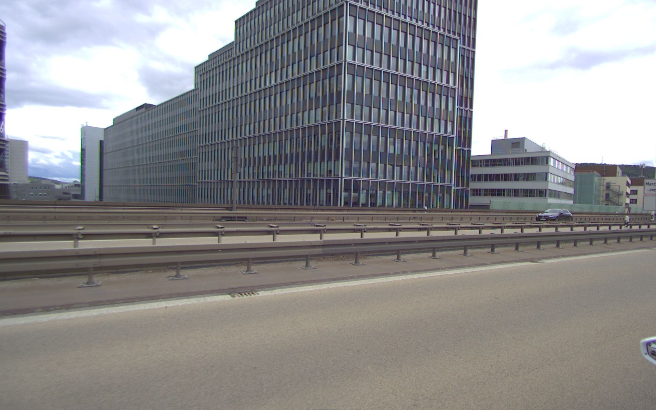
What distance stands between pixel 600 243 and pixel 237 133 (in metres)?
66.2

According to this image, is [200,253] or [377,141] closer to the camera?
[200,253]

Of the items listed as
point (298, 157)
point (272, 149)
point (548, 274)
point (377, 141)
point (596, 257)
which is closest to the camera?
point (548, 274)

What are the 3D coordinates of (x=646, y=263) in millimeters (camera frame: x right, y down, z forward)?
(8856, 1520, 9437)

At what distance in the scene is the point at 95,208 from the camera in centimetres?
1713

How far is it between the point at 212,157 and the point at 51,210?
6436 cm

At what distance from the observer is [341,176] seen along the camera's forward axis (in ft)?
167

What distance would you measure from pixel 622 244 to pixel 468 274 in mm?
10943

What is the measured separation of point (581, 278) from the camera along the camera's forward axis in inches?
287

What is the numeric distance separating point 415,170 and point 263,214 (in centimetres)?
4011

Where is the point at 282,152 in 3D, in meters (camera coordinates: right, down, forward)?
(-8.69, -9.46, 60.40)

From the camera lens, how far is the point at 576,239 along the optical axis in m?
14.4

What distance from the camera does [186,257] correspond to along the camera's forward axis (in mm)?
5893

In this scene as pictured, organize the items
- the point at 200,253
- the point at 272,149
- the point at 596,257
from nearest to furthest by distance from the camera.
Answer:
1. the point at 200,253
2. the point at 596,257
3. the point at 272,149

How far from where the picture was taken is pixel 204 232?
7.88 meters

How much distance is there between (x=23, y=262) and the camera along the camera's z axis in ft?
15.9

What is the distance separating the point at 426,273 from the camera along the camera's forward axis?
745 cm

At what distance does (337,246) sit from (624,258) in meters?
9.23

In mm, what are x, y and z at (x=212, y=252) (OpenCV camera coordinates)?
(-2181, 790, 6188)

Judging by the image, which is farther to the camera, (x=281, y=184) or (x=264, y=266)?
(x=281, y=184)

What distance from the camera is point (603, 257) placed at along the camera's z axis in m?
10.5

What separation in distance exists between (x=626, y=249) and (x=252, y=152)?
2449 inches
